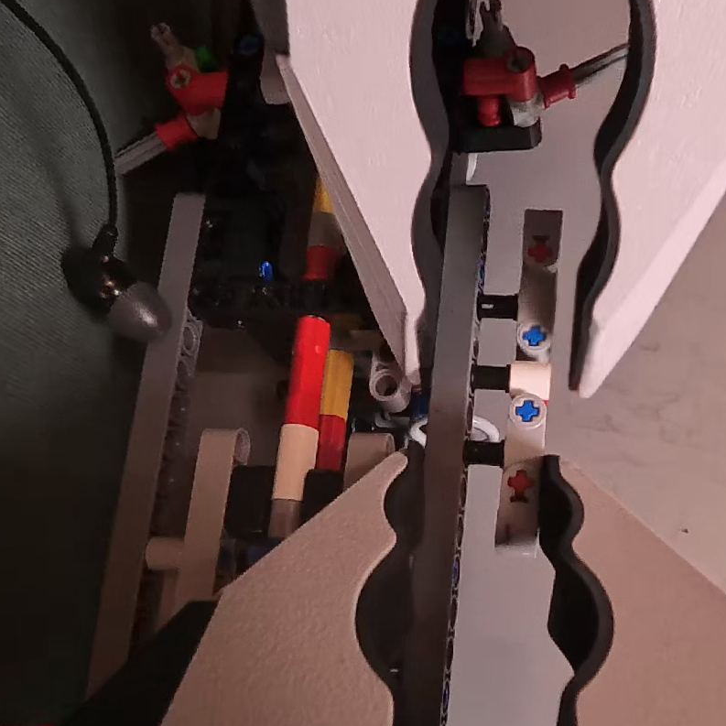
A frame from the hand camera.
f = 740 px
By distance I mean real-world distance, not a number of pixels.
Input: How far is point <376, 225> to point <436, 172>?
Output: about 1.3 centimeters
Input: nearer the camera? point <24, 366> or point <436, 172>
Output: point <436, 172>
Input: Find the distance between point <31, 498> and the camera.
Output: about 15.9 centimeters
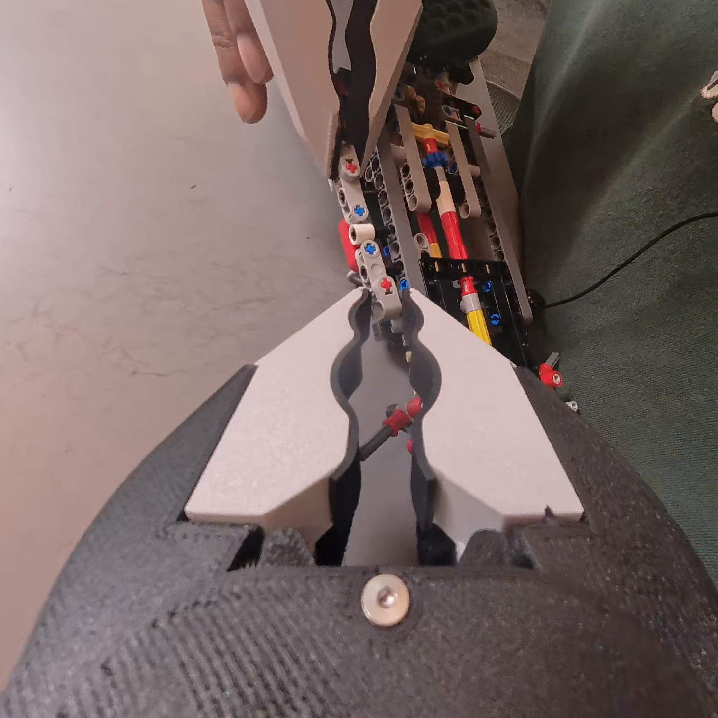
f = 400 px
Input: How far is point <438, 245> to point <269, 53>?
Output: about 9.5 centimeters
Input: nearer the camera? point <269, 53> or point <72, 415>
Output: point <269, 53>
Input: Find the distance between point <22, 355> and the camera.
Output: about 15.5 centimeters
